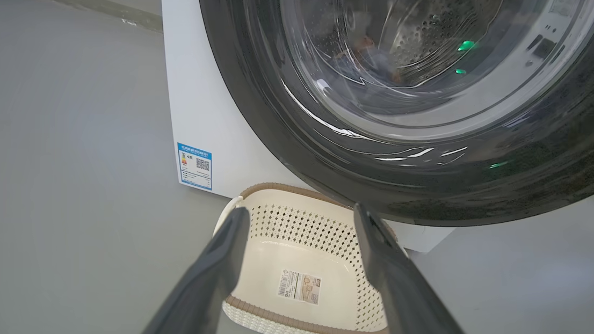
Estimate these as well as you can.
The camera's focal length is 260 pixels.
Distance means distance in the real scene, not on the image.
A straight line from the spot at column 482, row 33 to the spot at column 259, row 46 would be 273 millimetres long.
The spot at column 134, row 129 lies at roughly 657 millimetres from the camera.
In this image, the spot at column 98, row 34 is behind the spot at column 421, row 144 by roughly 590 millimetres.
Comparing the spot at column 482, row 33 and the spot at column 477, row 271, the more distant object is the spot at column 477, row 271.
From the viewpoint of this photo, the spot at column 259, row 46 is 320 millimetres away.
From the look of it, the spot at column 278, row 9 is 309 millimetres from the camera.
